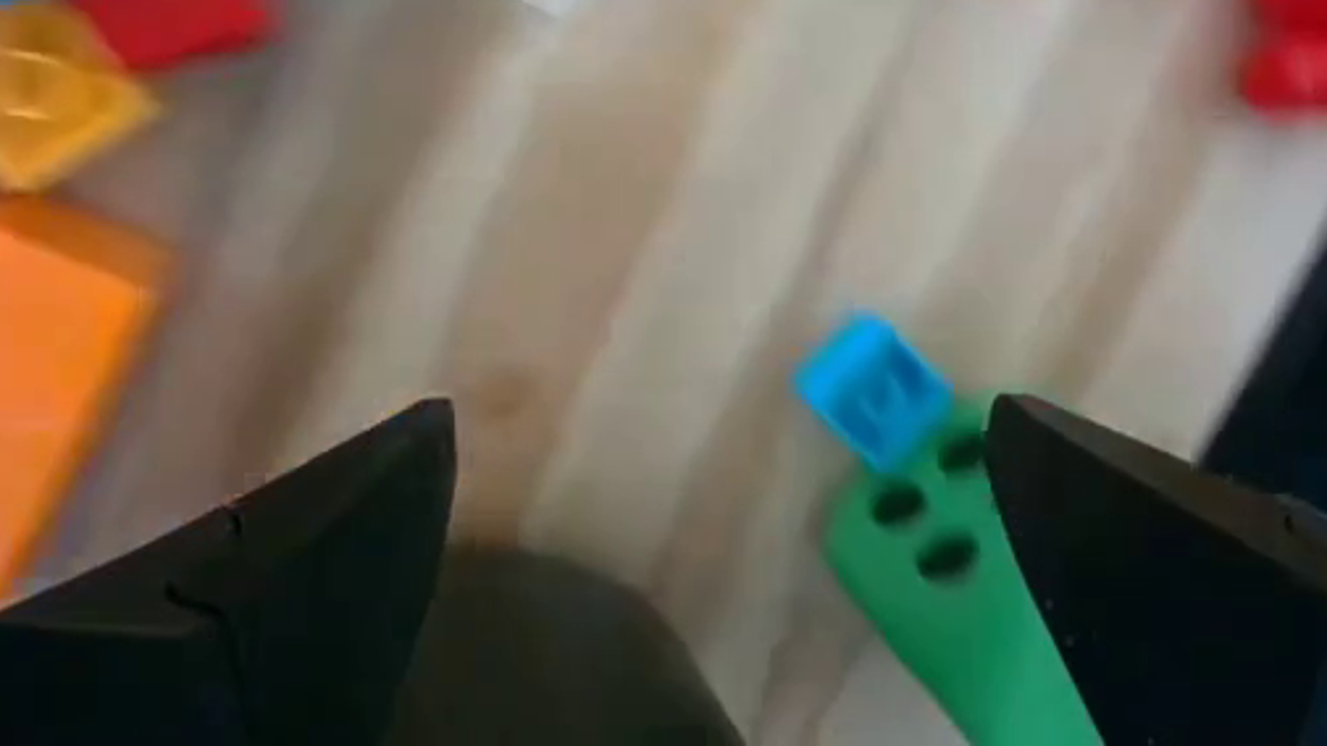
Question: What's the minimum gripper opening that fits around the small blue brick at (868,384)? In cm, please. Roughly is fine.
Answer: 4 centimeters

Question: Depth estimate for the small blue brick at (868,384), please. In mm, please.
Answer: 243 millimeters

